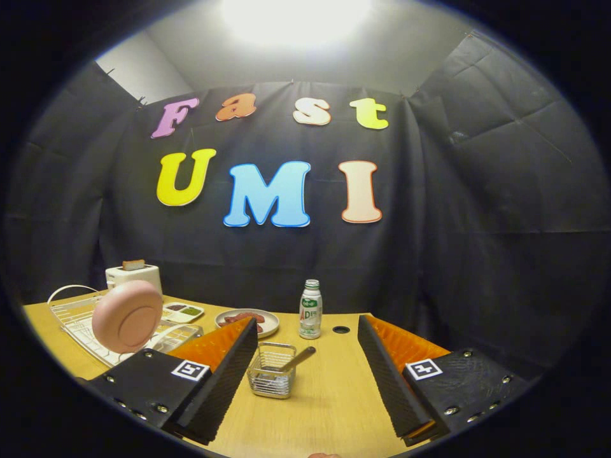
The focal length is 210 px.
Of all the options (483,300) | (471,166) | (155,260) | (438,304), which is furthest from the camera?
(155,260)

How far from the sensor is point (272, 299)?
0.756 metres

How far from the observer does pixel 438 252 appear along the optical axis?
2.267 feet

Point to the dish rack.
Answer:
[74, 319]

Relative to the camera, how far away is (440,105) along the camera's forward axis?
0.636 m

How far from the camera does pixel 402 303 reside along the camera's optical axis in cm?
77.8

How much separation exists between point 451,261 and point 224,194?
930mm

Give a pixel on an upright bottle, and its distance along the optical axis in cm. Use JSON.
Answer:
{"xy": [310, 310], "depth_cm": 50.3}

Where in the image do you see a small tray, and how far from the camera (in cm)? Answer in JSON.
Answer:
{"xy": [183, 312], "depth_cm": 54.4}

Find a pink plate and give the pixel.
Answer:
(126, 317)

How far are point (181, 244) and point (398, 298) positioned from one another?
95.7 cm

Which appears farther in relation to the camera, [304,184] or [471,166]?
[304,184]

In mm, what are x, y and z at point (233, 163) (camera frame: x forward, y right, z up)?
(824, -309, 327)

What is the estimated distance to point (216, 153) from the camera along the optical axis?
0.826m

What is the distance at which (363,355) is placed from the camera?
0.364 meters

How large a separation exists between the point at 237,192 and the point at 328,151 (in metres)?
0.434

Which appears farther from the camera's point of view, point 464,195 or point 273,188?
point 273,188

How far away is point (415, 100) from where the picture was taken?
2.644ft

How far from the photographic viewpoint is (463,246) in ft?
1.868

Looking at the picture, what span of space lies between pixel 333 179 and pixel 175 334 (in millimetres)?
821

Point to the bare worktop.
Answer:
(331, 407)

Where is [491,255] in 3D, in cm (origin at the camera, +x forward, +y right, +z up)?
(44.3, 56.4, -8.4)

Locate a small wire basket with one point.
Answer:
[272,371]
